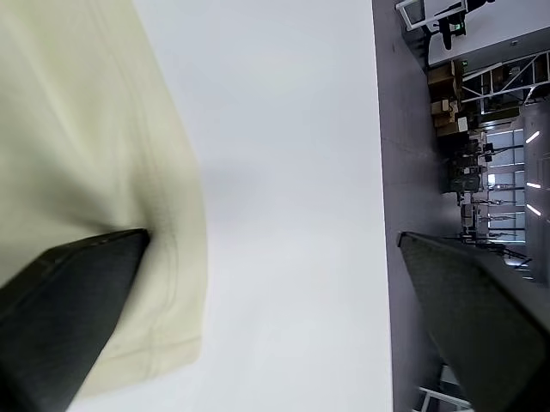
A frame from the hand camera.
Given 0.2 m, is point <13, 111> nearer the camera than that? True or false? true
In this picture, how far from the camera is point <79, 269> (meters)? 0.06 m
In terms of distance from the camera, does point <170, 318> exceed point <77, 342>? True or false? true
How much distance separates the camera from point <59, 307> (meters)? 0.06 m
